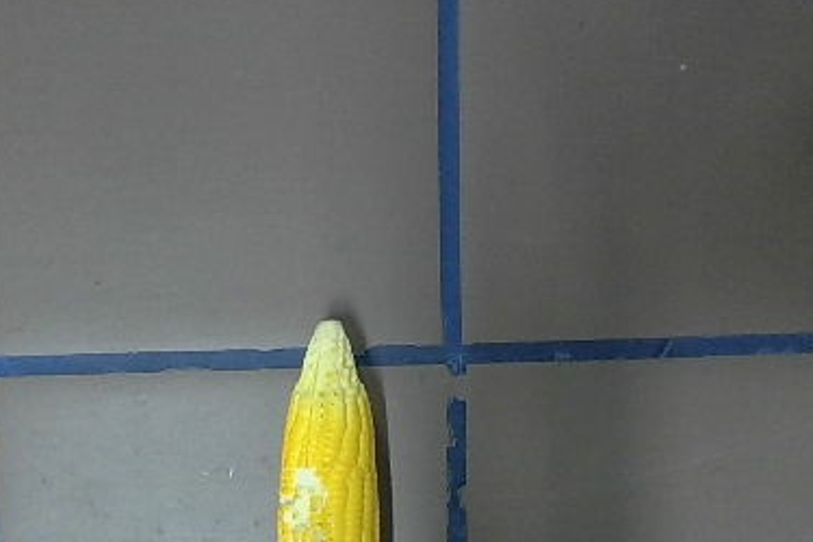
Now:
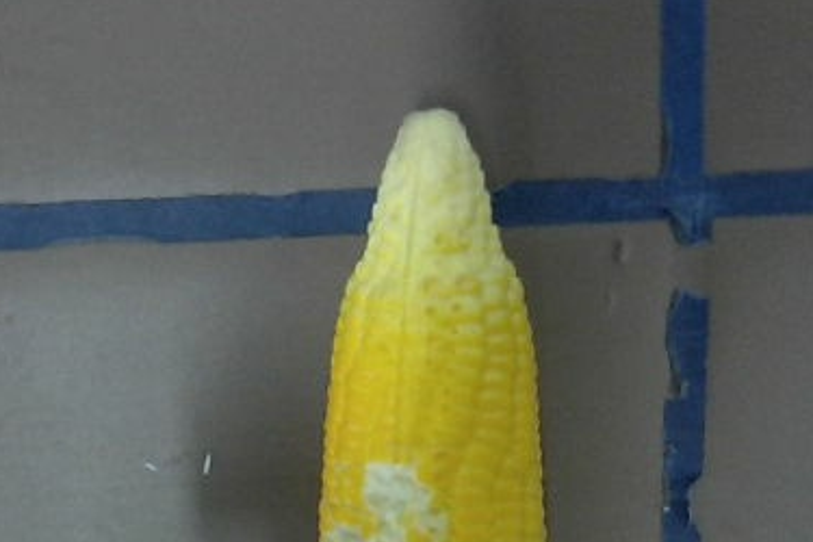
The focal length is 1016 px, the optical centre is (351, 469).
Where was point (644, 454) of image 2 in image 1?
[438, 472]
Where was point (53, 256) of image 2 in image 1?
[165, 375]
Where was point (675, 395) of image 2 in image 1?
[450, 445]
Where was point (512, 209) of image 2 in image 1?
[373, 358]
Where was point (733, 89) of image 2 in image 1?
[471, 307]
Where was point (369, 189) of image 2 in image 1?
[307, 349]
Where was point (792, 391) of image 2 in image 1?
[506, 443]
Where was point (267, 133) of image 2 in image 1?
[263, 323]
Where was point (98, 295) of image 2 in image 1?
[185, 393]
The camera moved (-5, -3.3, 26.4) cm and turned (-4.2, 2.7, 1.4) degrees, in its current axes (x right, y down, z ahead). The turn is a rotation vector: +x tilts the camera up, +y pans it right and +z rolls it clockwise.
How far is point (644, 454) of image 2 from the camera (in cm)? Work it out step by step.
In image 1: (438, 472)
Lens distortion: small
Corrected for the turn = (438, 472) rotated by (4.2, -2.7, -1.4) degrees = (389, 396)
Disparity in x = 389 − 644 = -255 px
Pixels from centre = 389 − 351 = 38 px
Depth = (focal length × move right − pixels from centre × move ahead) / disparity = (1016 × (-5) − 38 × 26.4) / (-255) = (-5080 − 1003.2) / (-255) = -6083.2 / (-255) = 23.9 cm
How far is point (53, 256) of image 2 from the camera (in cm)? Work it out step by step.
In image 1: (165, 375)
Lens distortion: small
Corrected for the turn = (165, 375) rotated by (4.2, -2.7, -1.4) degrees = (110, 303)
Disparity in x = 110 − 53 = 57 px
Pixels from centre = 110 − 351 = -241 px
Depth = (focal length × move right − pixels from centre × move ahead) / disparity = (1016 × (-5) − (-241) × 26.4) / 57 = (-5080 − (-6362.4)) / 57 = 1282.4 / 57 = 22.5 cm
